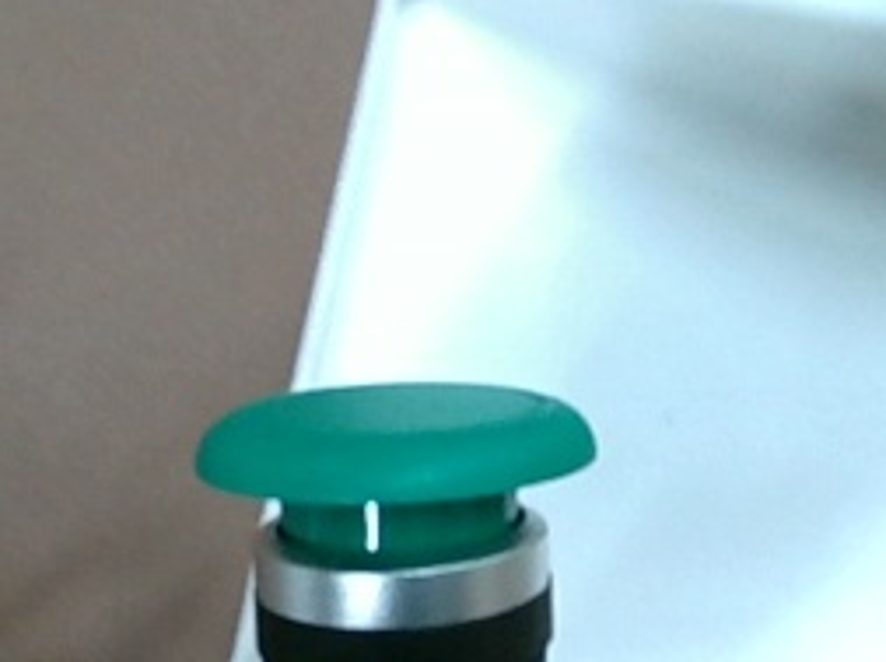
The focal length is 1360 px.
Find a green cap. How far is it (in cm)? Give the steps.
Location: (400, 471)
Edge pixels: (201, 474), (565, 474)
Span in pixels = 565 - 201 = 364 px
Physical span ~ 3.5 cm
Distance from the camera = focal length * physical span / span in pixels = 1360 * 3.5 / 364 = 13.1 cm
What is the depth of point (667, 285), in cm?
25.6
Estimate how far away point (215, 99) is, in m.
0.288
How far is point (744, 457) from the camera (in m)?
0.258
